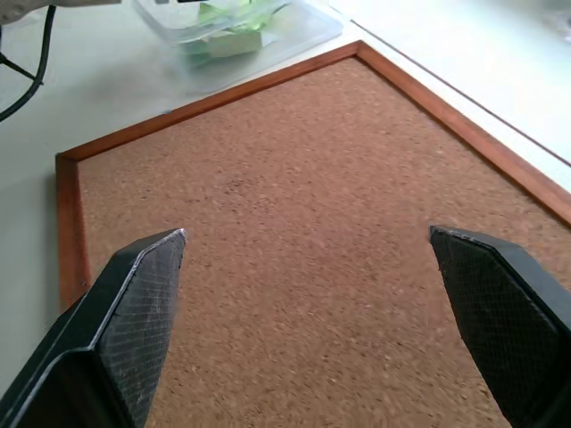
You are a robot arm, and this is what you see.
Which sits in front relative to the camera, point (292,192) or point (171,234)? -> Point (171,234)
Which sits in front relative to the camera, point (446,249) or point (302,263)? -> Point (446,249)
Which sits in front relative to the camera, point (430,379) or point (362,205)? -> Point (430,379)
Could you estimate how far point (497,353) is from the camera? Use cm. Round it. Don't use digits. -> Seven centimetres
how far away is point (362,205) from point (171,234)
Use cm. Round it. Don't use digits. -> Sixteen centimetres
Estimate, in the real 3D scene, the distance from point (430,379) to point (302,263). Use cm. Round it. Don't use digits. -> Nine centimetres
